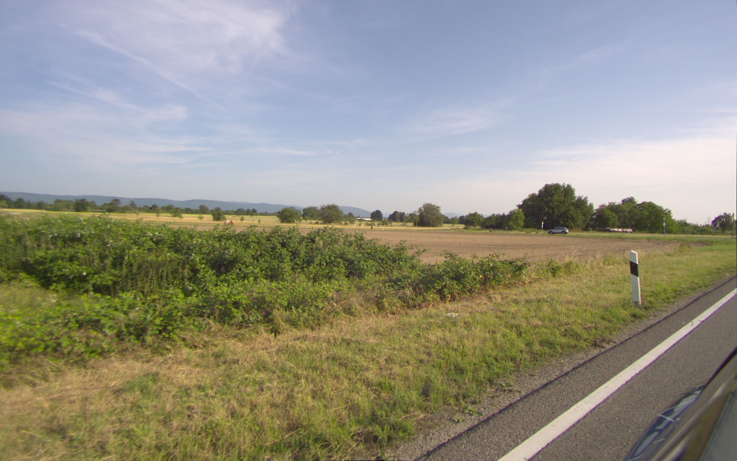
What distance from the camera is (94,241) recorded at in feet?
44.9

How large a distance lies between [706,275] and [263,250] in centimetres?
1404

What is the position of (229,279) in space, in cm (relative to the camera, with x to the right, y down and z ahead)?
(-375, 143, 1066)

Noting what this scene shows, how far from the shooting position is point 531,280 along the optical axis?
40.3 ft

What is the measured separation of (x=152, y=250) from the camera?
12.8m

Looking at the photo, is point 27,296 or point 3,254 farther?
point 3,254

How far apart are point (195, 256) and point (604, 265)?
1665 cm

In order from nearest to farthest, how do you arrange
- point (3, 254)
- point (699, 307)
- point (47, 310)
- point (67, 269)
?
1. point (699, 307)
2. point (47, 310)
3. point (67, 269)
4. point (3, 254)

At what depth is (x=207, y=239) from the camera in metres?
12.9

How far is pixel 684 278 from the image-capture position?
11.0 m

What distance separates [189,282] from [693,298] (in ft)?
41.0

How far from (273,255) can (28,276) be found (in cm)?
757

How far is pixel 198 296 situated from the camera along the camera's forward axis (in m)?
10.4

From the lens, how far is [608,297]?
28.0 ft

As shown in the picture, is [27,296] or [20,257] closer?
[27,296]

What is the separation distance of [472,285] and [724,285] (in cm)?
648

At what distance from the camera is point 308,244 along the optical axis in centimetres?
1448

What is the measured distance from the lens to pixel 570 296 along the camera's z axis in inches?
319

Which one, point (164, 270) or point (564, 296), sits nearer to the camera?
point (564, 296)

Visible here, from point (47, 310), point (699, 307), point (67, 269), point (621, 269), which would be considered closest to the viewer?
point (699, 307)

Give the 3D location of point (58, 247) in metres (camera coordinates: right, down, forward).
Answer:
(-10.48, 0.72, 13.08)

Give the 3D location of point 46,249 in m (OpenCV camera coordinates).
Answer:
(-10.73, 0.78, 12.90)

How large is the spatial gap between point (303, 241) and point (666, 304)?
10.3 meters
